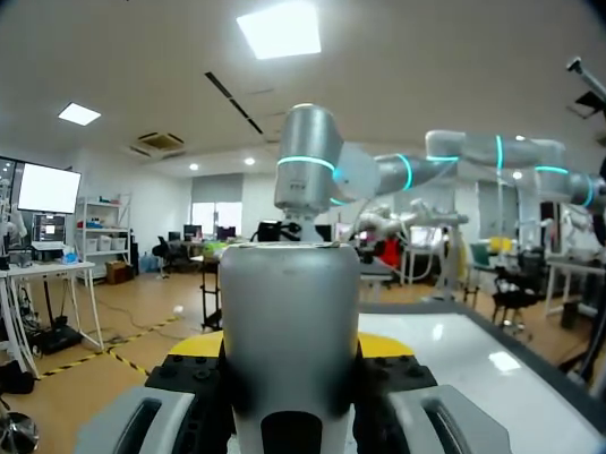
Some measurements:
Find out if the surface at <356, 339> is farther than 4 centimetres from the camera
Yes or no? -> yes
